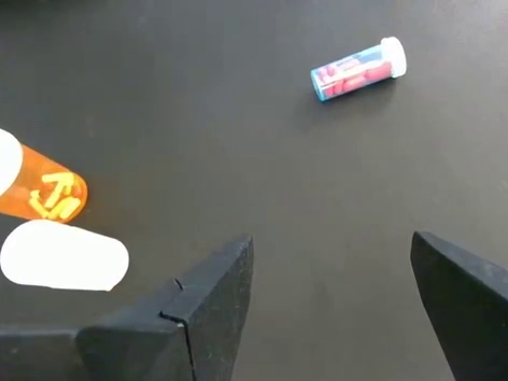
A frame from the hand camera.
How far into the scene is the orange bottle at (25, 182), counting from the camera? Roughly is fine. approximately 0.19 metres
Width of the pink bottle at (358, 67) please. Roughly is fine. approximately 0.02 metres
how far away is the pink bottle at (358, 67) from the orange bottle at (25, 182)
Roughly is fine. approximately 0.21 metres
